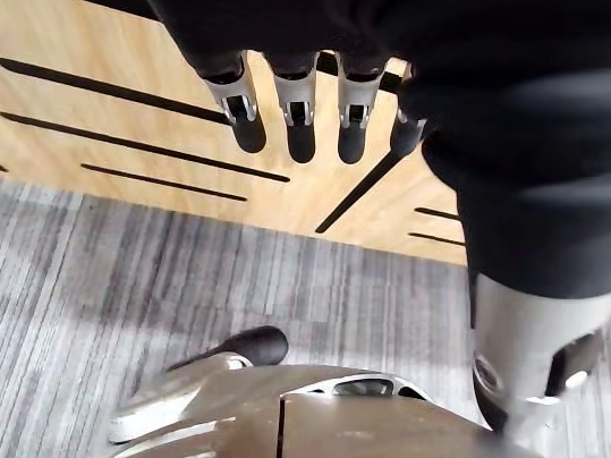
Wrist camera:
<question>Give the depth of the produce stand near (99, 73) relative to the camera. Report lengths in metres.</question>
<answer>0.338 m</answer>
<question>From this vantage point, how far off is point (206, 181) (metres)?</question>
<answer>0.552 m</answer>
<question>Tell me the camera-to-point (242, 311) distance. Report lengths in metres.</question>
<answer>0.668 m</answer>
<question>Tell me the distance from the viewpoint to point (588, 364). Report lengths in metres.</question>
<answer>0.077 m</answer>
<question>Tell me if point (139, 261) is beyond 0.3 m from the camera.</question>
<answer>yes</answer>
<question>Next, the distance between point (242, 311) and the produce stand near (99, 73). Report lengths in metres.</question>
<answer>0.452 m</answer>
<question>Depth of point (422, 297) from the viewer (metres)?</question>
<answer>0.761 m</answer>
